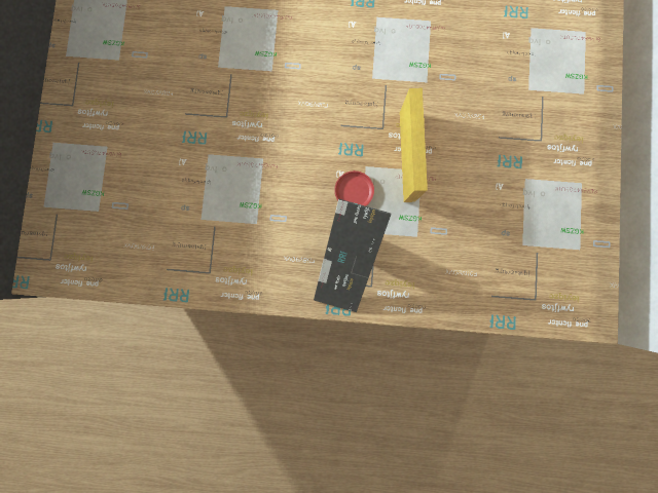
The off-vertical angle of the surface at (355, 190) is 90 degrees.
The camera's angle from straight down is 5 degrees.
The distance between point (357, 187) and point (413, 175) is 13.3 centimeters.
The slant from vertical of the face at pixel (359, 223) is 49 degrees.
